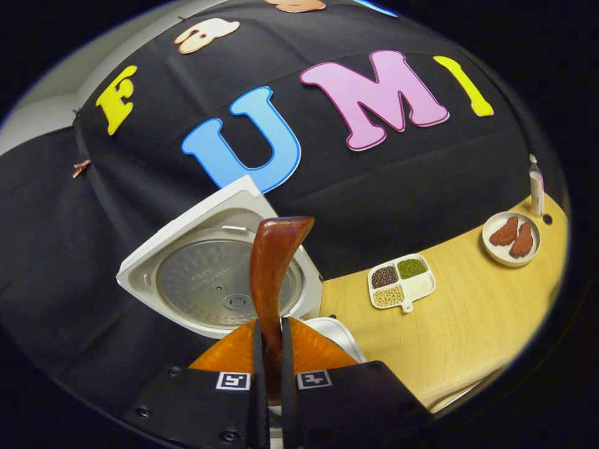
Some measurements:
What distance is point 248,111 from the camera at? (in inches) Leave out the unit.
17.7

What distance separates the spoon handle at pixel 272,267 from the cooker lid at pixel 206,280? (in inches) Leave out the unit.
6.4

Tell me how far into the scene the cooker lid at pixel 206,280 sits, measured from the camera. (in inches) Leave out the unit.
8.5

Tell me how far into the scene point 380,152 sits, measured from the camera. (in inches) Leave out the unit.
18.4

